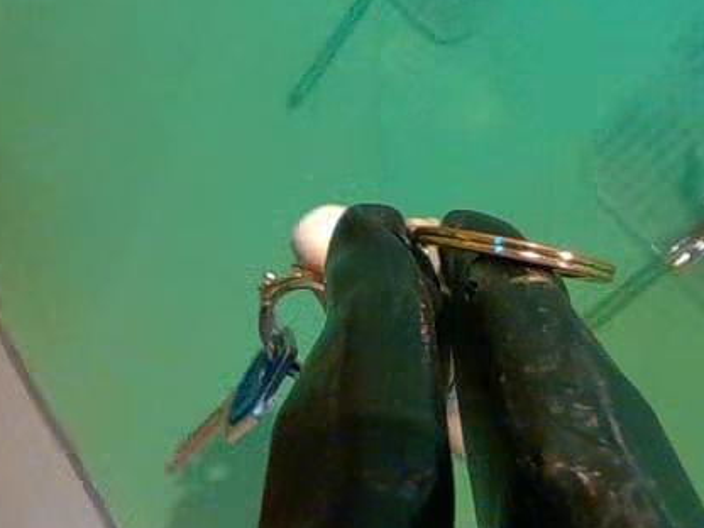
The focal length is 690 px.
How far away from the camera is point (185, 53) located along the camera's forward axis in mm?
235

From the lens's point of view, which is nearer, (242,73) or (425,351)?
(425,351)

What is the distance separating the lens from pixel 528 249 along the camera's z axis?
0.273ft

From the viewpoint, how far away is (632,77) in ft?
0.466

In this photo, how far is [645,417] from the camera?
0.065 metres

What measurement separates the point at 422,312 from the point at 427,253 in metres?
0.019

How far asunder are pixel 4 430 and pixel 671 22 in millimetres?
437

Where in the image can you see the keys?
(246,396)

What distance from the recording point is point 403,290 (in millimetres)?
75

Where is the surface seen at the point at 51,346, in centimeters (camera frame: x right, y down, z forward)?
(-15.2, 4.1, 35.9)

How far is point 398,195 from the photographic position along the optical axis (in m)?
0.191

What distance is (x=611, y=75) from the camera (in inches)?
5.70

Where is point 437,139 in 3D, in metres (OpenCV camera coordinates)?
(0.022, -0.033, 0.178)

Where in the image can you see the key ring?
(508, 247)

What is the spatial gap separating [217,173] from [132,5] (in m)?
0.072

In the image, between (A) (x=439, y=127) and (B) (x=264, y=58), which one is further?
(B) (x=264, y=58)

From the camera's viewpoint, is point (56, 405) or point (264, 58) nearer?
point (264, 58)

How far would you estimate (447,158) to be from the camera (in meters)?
0.177
